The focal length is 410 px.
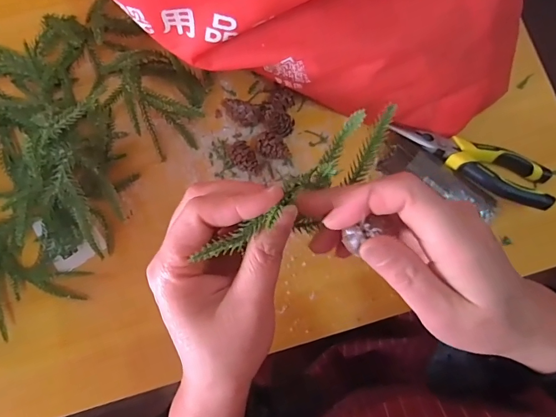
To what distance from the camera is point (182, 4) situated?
0.256 metres

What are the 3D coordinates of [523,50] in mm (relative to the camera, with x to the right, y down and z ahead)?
(251, -162, 416)

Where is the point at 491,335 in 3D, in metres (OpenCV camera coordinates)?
(0.102, 0.061, 0.195)

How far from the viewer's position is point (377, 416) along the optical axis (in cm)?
27.2

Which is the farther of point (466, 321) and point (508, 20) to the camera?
point (508, 20)

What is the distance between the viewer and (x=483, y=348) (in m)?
0.203

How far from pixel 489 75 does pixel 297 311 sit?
265mm

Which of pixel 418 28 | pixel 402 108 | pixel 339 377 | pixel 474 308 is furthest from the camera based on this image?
pixel 339 377

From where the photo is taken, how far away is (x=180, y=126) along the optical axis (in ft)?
1.272

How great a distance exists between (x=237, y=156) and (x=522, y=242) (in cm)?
31.0

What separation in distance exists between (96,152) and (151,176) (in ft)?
0.173

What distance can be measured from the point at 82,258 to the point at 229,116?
193 millimetres

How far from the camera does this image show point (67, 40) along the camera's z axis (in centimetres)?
37.5

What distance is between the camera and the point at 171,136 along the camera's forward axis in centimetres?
39.8

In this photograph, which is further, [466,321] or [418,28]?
[418,28]

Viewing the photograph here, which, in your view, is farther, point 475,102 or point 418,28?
point 475,102

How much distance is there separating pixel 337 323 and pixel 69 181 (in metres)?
0.255

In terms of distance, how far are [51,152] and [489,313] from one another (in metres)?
0.317

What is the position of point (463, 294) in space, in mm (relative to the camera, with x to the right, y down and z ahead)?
(84, 39, 185)

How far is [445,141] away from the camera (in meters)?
0.376

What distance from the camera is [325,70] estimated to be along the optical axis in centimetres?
32.4

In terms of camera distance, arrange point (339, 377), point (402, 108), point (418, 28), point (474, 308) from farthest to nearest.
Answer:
point (339, 377) → point (402, 108) → point (418, 28) → point (474, 308)

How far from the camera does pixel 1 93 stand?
0.395 meters
